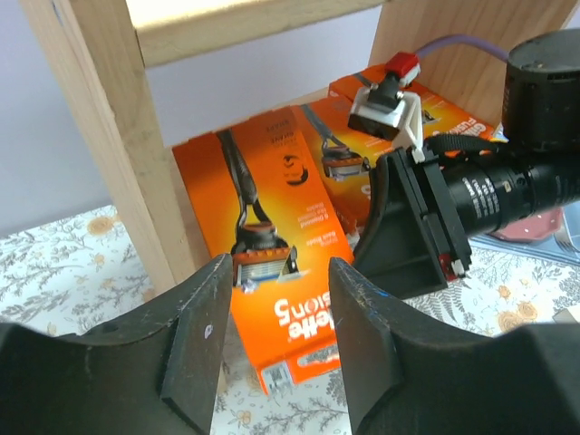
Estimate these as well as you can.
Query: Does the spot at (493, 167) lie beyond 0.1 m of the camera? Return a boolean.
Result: true
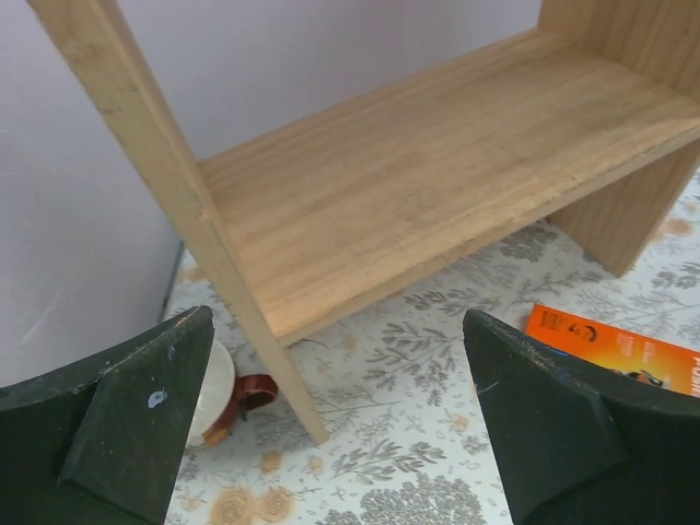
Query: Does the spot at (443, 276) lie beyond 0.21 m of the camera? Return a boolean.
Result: true
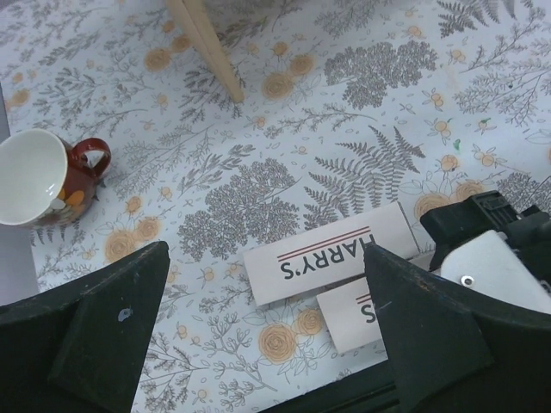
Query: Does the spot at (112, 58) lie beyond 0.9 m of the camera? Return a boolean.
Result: false
